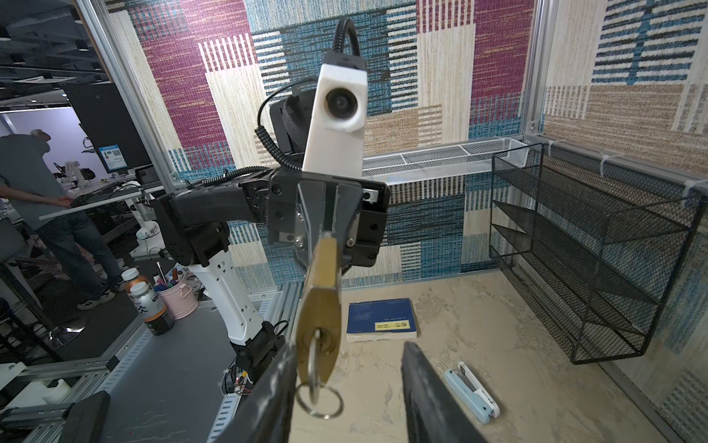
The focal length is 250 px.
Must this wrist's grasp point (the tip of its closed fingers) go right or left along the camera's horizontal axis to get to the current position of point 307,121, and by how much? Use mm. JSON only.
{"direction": "left", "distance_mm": 42}

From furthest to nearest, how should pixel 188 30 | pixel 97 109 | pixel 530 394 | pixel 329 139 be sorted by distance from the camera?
pixel 97 109, pixel 188 30, pixel 530 394, pixel 329 139

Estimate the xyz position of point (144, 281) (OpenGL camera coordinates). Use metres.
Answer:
(-0.649, -0.187, -0.786)

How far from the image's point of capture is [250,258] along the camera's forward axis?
87.2 cm

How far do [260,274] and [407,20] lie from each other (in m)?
0.838

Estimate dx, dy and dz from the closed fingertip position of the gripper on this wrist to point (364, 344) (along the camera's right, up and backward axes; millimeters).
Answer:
(40, -259, -561)

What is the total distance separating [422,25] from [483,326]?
2.354 ft

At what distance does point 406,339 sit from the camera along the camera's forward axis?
25.46 inches

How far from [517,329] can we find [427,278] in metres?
0.271

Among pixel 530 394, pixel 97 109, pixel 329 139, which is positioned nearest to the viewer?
pixel 329 139

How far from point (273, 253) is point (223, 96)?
46.9 cm

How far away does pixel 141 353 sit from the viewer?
73.1 centimetres

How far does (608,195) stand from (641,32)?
0.250m

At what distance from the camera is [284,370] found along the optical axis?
79 mm

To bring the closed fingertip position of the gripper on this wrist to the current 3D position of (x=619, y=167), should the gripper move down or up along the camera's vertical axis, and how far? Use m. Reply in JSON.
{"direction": "up", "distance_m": 0.134}

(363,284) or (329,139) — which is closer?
(329,139)

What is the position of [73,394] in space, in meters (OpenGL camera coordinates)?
(-0.728, -0.432, -0.654)

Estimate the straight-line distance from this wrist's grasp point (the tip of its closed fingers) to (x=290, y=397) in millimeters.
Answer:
23

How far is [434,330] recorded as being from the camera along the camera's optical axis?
0.655 m

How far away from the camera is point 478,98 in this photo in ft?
2.179

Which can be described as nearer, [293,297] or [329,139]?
[329,139]

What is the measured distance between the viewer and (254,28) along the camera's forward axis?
596 mm

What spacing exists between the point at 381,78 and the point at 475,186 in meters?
0.410

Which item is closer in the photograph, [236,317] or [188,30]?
[236,317]

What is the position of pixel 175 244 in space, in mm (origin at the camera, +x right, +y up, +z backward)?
(-300, -42, -428)

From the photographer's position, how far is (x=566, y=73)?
0.557 meters

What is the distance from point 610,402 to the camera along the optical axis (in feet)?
1.528
